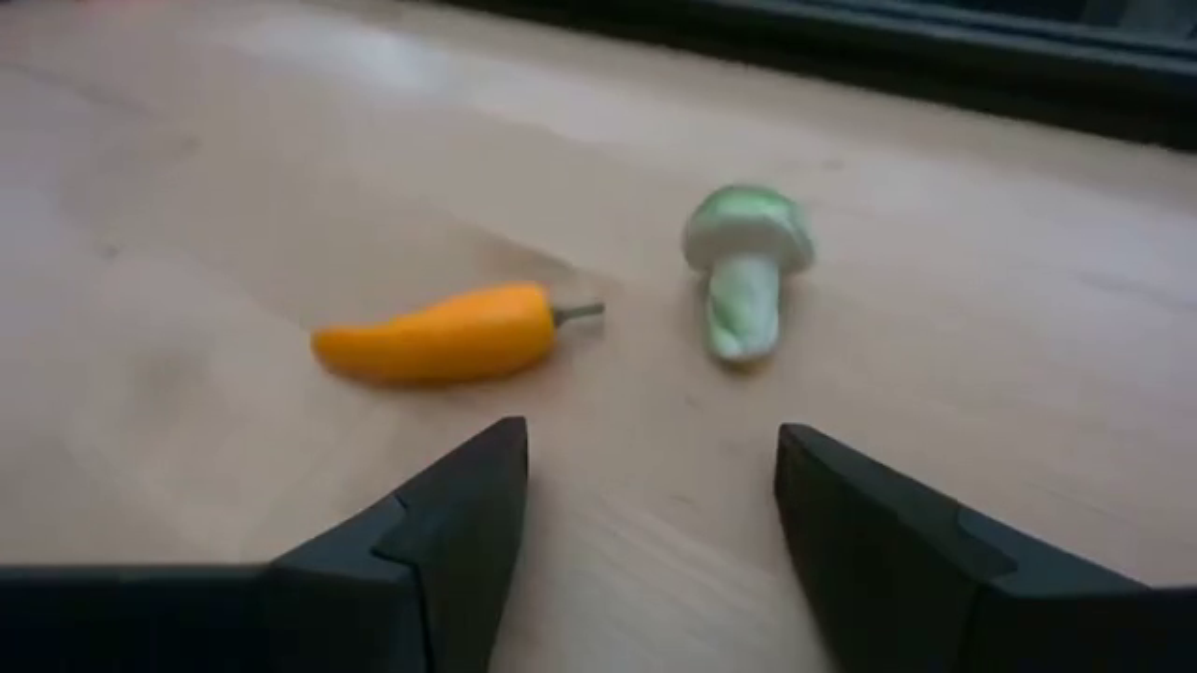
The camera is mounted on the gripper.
What does the orange pepper measure lengthwise? (Unit: meters) -> about 0.056 m
With the gripper opened to 0.03 m, will the orange pepper fit between the fingers? True or false? -> true
How much distance separates the camera from the orange pepper? (Unit: meters) -> about 0.115 m
